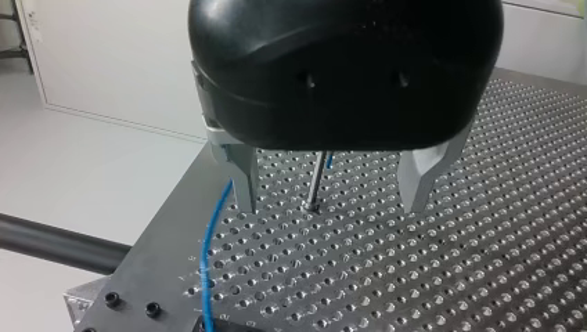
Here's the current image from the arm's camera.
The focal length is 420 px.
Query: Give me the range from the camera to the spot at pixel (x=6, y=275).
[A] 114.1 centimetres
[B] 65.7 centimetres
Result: A
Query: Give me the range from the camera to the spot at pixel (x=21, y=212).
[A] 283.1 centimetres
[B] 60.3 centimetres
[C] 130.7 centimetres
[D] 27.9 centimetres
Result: C
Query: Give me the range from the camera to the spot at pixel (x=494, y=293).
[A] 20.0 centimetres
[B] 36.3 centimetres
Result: B
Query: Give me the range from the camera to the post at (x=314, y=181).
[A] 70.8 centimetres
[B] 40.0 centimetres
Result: B
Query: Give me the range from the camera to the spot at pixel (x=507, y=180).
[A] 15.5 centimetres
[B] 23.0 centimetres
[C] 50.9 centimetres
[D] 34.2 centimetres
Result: C
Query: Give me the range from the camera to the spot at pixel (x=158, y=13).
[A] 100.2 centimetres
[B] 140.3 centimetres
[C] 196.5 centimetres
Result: B
